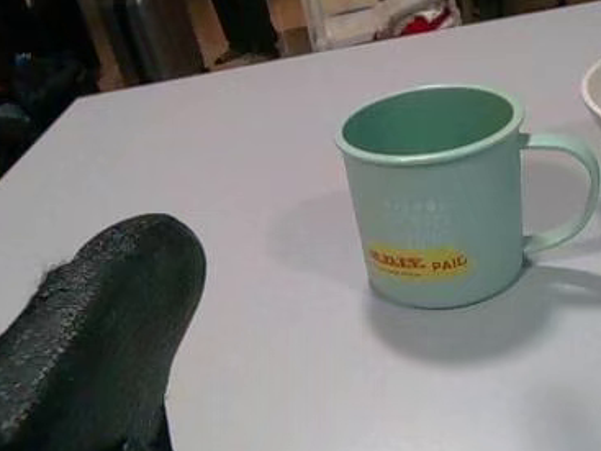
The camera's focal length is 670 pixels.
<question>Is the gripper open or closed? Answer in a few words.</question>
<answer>Can't tell, only one finger shows</answer>
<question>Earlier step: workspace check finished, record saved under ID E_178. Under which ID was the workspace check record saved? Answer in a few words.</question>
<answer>E_178</answer>
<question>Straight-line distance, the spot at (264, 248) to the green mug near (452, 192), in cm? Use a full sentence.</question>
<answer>The real-world distance between the spot at (264, 248) and the green mug near (452, 192) is approximately 14 centimetres.</answer>
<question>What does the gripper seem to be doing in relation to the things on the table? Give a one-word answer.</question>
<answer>Reaching</answer>
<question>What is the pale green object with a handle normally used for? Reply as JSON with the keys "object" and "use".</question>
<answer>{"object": "mug", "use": "holding drinks"}</answer>
